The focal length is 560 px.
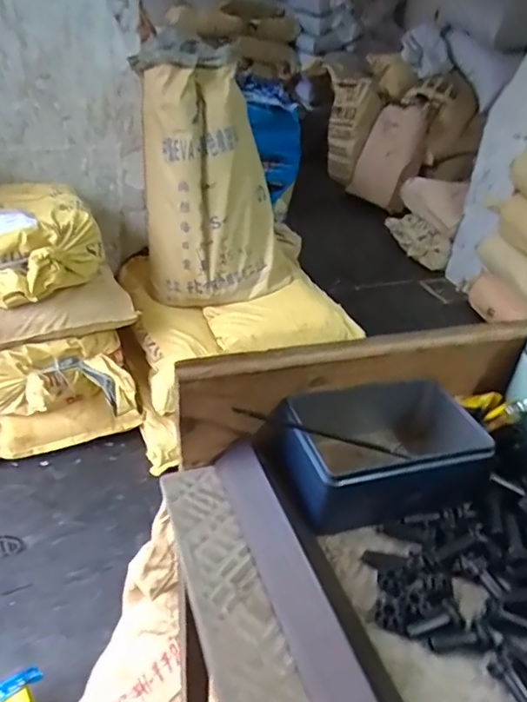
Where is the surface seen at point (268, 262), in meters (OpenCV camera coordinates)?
(0.015, -0.279, 1.756)

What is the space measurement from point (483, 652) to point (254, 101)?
2081 mm

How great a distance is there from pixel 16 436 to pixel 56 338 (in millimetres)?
327

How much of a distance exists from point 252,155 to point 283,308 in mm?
469

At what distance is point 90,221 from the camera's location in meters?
1.474

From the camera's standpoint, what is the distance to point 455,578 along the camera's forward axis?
39.1cm

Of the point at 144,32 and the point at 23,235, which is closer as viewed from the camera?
the point at 23,235

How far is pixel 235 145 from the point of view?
1.585 m

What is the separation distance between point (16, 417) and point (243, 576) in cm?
139.5

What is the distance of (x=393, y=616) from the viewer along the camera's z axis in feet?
1.149

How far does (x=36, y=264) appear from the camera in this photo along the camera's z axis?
1323mm

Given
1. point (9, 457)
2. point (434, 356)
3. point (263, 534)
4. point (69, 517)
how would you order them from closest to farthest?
point (263, 534) → point (434, 356) → point (69, 517) → point (9, 457)

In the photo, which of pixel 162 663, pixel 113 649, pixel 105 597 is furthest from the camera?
pixel 105 597

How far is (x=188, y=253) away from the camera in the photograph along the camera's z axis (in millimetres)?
1660

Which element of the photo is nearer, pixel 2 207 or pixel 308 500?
pixel 308 500

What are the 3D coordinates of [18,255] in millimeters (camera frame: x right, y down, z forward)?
(-624, -243, 1417)

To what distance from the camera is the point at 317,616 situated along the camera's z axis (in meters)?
0.331

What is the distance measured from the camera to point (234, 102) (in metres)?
1.575

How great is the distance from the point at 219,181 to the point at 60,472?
0.953 metres

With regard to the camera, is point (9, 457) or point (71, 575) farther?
point (9, 457)

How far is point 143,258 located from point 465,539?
1.783 meters

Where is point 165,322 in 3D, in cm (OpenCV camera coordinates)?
(-31.3, -9.1, 177.9)

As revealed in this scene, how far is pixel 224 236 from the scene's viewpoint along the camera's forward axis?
5.458 feet
